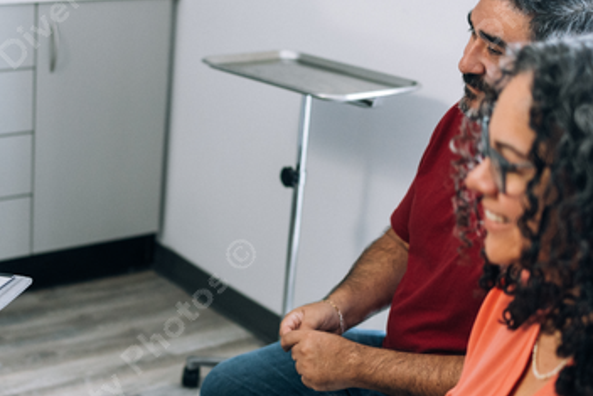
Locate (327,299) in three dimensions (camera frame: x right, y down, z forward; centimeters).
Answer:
(5, 17, 180)

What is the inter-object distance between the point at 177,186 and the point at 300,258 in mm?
639

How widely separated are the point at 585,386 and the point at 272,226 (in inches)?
81.1

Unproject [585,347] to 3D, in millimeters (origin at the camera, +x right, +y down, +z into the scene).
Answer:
(250, 131, 949)

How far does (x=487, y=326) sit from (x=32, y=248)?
215 cm

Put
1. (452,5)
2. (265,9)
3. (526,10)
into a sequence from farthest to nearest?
(265,9), (452,5), (526,10)

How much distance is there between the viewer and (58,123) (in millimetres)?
3056

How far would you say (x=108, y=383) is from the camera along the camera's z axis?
2.70 m

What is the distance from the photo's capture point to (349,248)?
272 centimetres

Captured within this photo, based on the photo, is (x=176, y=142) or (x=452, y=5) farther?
(x=176, y=142)

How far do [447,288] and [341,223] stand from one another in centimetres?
112

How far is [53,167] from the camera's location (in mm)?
3087

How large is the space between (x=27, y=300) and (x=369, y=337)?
1642 mm

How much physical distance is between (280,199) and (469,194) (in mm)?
1749

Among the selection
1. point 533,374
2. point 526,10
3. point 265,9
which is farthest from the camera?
point 265,9

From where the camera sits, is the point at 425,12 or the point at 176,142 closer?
the point at 425,12

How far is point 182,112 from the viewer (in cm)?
326

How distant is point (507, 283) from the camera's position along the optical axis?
43.7 inches

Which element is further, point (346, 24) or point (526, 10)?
point (346, 24)

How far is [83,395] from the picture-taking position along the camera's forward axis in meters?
2.62

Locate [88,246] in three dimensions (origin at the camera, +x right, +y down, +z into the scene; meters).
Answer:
(-0.66, 0.16, 3.30)

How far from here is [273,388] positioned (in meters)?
1.74

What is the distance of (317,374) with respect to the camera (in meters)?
1.55
